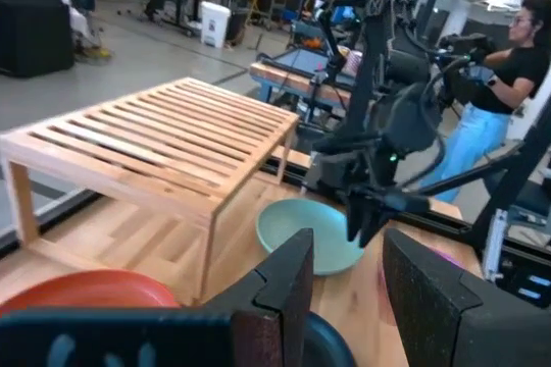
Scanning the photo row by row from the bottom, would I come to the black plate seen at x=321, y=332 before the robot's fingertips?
yes

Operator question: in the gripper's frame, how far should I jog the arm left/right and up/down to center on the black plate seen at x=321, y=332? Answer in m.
left: 0.012 / down: 0.276

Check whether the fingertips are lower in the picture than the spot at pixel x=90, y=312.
no

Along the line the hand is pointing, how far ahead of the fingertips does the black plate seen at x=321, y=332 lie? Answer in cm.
24.8

